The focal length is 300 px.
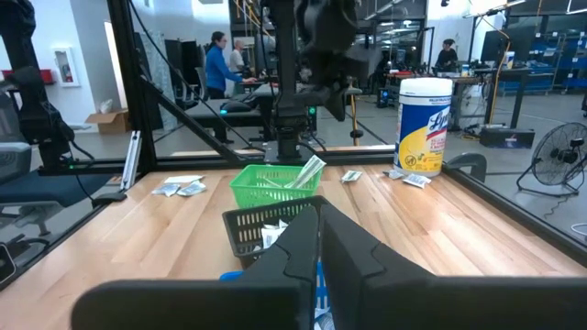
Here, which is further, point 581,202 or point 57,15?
point 57,15

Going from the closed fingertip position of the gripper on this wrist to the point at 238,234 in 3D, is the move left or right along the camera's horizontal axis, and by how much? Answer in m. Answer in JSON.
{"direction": "left", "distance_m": 0.087}

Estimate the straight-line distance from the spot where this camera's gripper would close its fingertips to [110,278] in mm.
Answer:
382

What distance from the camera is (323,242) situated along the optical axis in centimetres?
8.8

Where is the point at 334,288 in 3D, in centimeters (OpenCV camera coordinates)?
(1.1, 3.4, 8.1)

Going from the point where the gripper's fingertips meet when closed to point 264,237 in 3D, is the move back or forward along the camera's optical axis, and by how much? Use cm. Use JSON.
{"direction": "forward", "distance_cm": 29.1}

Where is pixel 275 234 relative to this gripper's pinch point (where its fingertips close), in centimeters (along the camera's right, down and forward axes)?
(-3.4, 7.5, 29.4)

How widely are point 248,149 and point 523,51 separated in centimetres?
392.1

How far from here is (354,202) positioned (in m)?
0.56

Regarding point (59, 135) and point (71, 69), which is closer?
point (59, 135)

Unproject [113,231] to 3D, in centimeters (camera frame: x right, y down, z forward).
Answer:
(-29.7, 10.9, 48.8)

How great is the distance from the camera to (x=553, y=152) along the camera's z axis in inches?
80.94

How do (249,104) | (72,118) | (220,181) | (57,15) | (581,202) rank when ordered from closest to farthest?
1. (220,181)
2. (249,104)
3. (581,202)
4. (57,15)
5. (72,118)

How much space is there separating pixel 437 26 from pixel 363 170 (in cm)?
447.5

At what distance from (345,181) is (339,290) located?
59.8cm

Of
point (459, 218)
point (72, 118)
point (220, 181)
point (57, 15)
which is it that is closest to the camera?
point (459, 218)

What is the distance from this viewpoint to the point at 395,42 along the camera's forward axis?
14.584 feet

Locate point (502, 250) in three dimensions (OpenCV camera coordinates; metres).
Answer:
(0.290, 0.118, 0.406)

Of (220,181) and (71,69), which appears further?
(71,69)

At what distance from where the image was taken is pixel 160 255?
41.9cm

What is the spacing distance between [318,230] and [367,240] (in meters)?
0.01

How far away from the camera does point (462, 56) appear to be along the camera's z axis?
4255 mm

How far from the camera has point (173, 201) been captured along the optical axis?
0.59 meters

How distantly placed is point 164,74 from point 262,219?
12.787 ft

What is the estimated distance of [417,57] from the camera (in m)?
4.38

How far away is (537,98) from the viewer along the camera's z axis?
4.65 metres

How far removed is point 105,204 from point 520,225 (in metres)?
0.74
